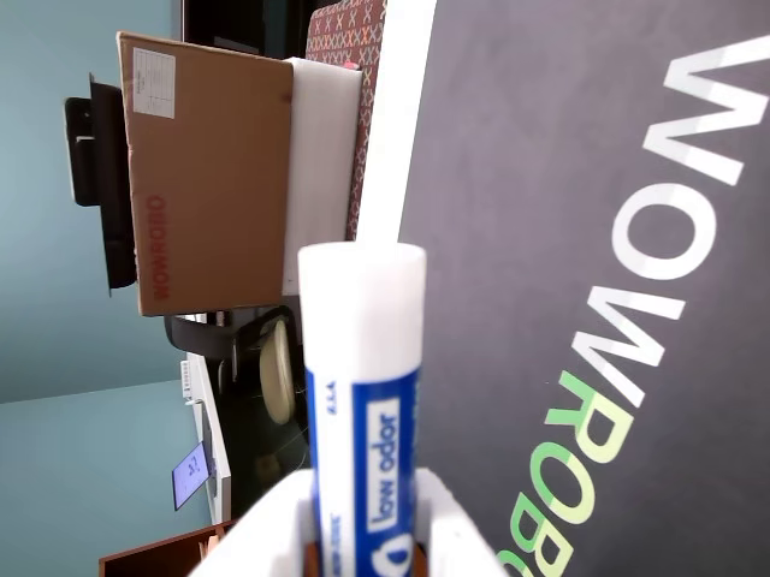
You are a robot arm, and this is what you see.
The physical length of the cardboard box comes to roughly 41.1cm.
